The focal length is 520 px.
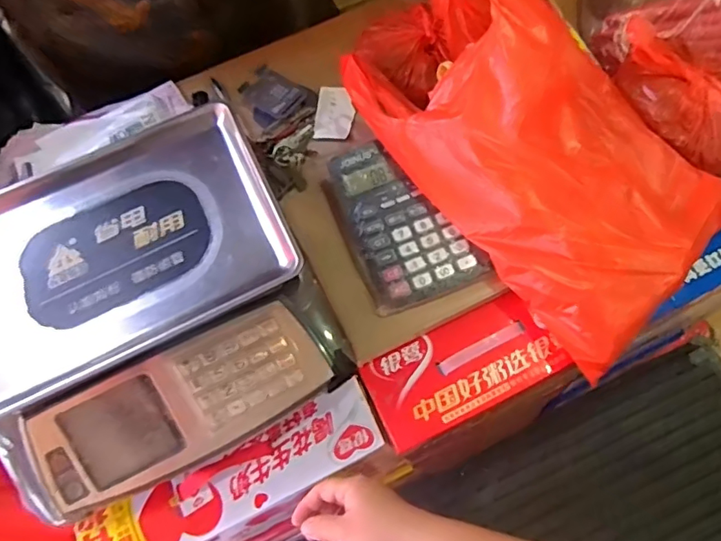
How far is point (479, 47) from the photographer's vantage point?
0.54 m

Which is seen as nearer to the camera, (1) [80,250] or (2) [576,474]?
(1) [80,250]

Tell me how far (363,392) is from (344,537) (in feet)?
0.60

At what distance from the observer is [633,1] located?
0.65 meters

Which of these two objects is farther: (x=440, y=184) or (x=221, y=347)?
(x=440, y=184)

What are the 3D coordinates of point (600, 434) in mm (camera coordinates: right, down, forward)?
(607, 414, 1246)

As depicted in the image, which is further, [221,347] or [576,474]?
[576,474]

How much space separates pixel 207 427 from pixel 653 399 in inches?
45.18

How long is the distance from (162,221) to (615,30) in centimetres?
59.9

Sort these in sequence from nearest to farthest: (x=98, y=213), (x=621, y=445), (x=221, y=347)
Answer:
(x=221, y=347), (x=98, y=213), (x=621, y=445)

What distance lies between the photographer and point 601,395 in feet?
4.14

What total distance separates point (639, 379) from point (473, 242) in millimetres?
956

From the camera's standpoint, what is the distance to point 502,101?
0.52 meters

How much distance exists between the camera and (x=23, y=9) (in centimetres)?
77.6

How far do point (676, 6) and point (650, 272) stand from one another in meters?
0.37

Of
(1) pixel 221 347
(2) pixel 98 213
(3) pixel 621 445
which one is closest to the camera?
(1) pixel 221 347

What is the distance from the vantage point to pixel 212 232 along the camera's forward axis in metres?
0.55

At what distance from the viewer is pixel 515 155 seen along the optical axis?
523 millimetres

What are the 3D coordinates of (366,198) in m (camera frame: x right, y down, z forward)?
(0.009, -0.085, 0.618)

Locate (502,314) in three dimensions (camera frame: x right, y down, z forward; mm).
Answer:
(169, 53, 599)

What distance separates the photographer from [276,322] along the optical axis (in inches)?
21.03

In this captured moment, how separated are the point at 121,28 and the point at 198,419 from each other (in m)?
0.52

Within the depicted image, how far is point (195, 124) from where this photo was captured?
23.58 inches
